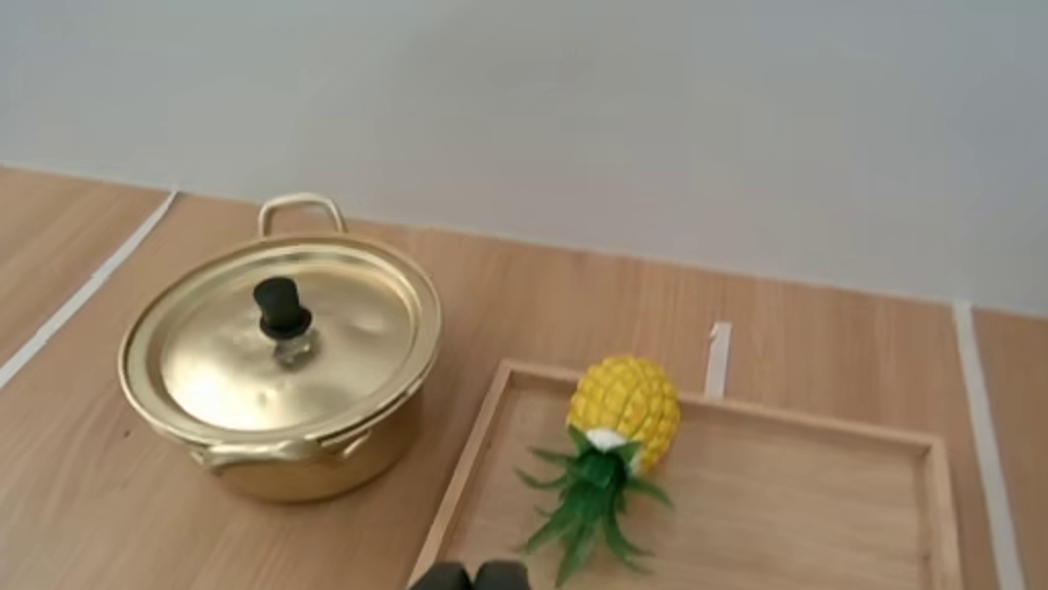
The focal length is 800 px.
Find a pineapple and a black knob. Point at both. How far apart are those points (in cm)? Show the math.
Pineapple: at (621, 412), depth ≈ 40.6 cm
Black knob: at (279, 308), depth ≈ 41.2 cm
Difference across the image ≈ 18.5 cm
Depth difference = 41.2 − 40.6 = 0.6 cm
Distance = √(difference across the image² + depth difference²) = √(18.5² + 0.6²) = 18.5 cm
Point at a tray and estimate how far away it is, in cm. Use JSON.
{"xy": [889, 582], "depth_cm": 40.0}
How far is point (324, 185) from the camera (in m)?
0.613
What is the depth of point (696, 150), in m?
0.521
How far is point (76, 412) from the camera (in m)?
0.488
